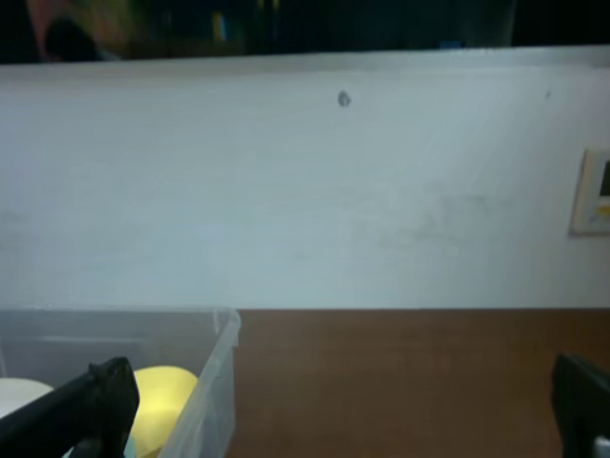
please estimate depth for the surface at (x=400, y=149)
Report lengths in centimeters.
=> About 57.8 centimeters
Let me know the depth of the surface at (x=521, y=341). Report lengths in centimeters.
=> About 57.0 centimeters
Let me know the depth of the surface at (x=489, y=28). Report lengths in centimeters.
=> About 52.1 centimeters
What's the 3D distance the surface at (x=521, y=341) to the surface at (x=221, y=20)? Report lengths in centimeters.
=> About 61.1 centimeters
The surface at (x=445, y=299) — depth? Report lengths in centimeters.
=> About 65.2 centimeters
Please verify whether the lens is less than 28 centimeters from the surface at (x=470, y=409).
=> Nope
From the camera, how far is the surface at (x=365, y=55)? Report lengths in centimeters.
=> About 54.3 centimeters
